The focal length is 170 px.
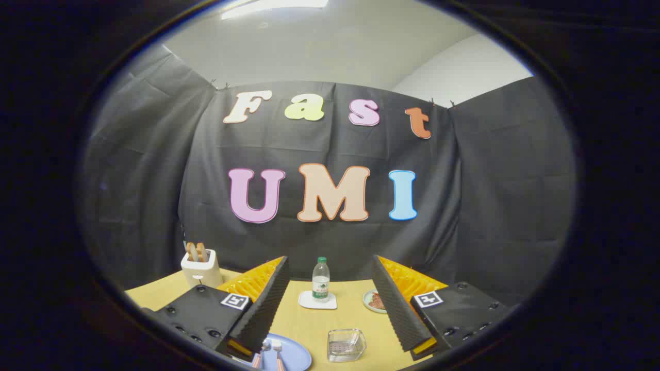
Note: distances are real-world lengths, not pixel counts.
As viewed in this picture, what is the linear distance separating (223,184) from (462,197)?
1.37 meters

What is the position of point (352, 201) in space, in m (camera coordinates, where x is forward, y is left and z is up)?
(0.810, -0.092, -0.052)

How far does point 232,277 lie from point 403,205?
952 mm

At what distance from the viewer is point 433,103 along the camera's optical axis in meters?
0.93

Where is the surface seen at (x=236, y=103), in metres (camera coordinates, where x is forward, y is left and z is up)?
(0.802, 0.625, 0.655)

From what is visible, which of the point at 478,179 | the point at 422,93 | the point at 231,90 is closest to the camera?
the point at 478,179

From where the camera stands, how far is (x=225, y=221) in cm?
73.0

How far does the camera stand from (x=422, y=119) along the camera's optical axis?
3.048ft

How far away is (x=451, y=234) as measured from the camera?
2.656 ft

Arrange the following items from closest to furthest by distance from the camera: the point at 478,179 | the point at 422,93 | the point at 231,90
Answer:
the point at 478,179 → the point at 231,90 → the point at 422,93

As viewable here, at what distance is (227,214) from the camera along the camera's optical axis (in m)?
0.74

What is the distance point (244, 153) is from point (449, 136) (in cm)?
127.8

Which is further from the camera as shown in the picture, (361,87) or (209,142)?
(361,87)

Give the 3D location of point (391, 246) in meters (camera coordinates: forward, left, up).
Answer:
(0.799, -0.298, -0.319)

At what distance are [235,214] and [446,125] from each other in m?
1.46

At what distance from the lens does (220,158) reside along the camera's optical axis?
759 millimetres

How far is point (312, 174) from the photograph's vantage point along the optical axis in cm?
80.7

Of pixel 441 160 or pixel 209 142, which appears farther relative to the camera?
pixel 441 160

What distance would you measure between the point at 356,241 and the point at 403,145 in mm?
661

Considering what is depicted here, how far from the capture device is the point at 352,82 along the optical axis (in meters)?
1.51

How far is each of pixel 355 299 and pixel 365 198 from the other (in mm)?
535

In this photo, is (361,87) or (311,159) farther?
(361,87)

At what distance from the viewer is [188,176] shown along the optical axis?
717 mm
